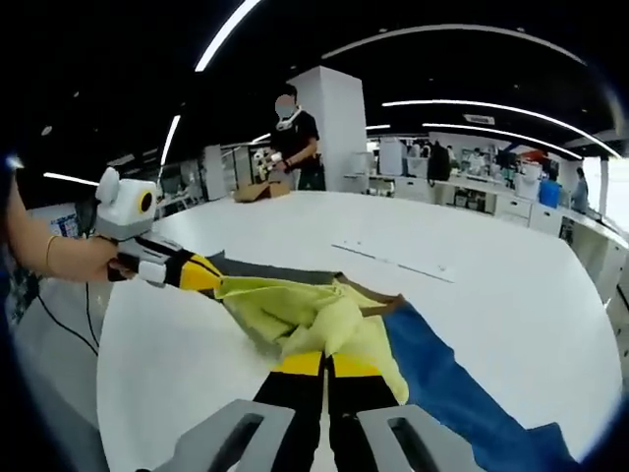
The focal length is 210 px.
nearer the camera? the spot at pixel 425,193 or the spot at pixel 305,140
spot at pixel 305,140
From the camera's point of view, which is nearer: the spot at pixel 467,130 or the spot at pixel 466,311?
spot at pixel 466,311
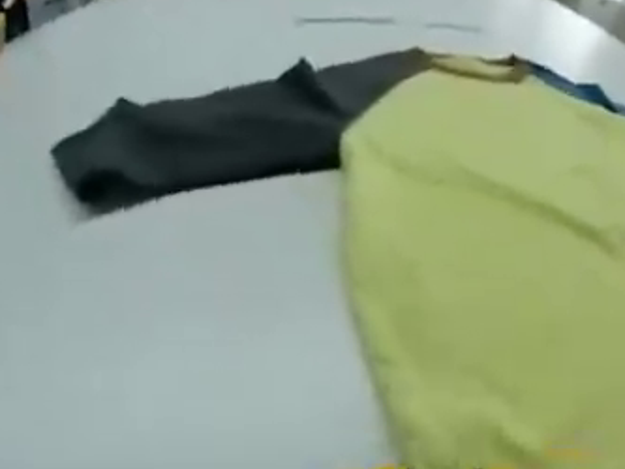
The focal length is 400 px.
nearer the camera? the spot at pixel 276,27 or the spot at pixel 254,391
spot at pixel 254,391
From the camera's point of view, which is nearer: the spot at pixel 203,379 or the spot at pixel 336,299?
spot at pixel 203,379
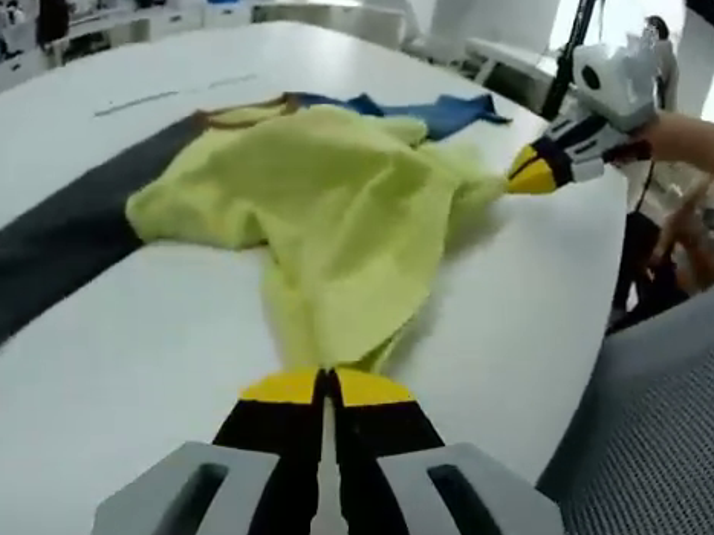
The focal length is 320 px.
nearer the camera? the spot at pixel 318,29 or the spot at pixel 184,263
spot at pixel 184,263
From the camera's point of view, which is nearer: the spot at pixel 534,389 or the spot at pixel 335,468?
spot at pixel 335,468
